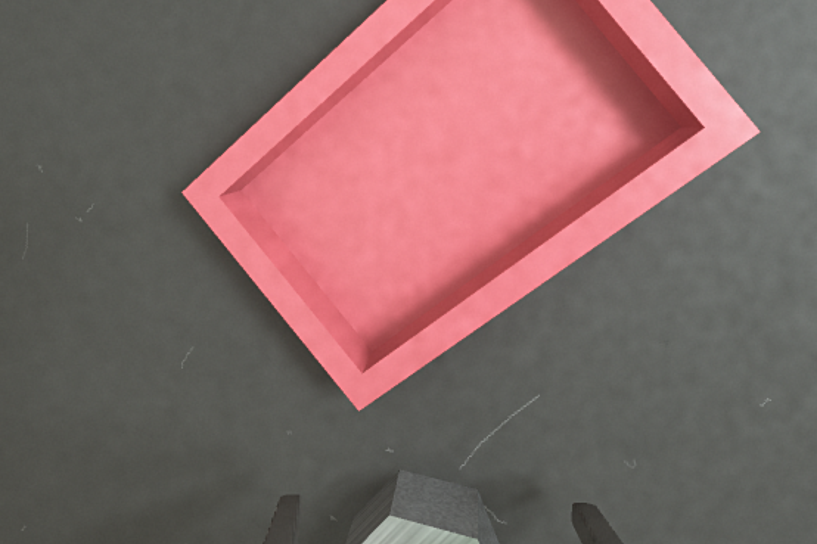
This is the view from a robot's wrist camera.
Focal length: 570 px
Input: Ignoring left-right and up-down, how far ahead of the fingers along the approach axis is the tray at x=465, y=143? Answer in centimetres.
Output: Roughly 1.5cm.
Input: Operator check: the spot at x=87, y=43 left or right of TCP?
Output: Left.
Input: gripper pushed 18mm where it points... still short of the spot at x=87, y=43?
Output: Yes.
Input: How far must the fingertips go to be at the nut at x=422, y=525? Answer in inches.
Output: Roughly 0.2in.
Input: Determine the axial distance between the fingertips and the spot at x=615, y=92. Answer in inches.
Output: Roughly 0.4in.
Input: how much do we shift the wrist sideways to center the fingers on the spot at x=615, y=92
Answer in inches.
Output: Right by 1.6in.
